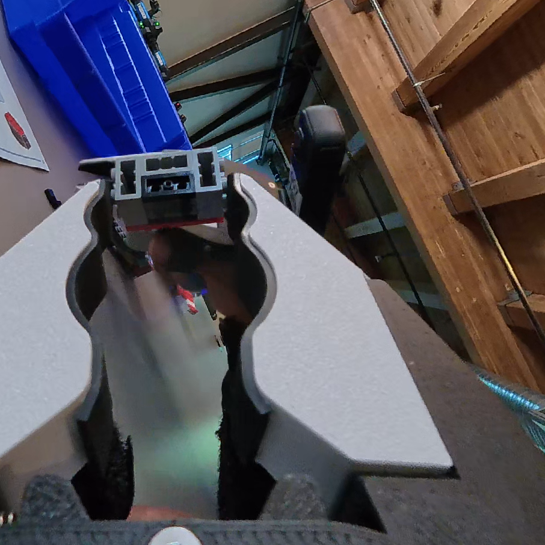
how far is it the spot at pixel <119, 211> to the spot at pixel <314, 494>
[inches] Leave out the unit. Answer: 3.9
how far is it the spot at pixel <34, 112> to the spot at pixel <42, 48>
[inches] Leave out the unit. Answer: 2.6
how far is it the spot at pixel <245, 483> to the spot at pixel <529, 28>
[inches] Leave out the unit. Answer: 165.8
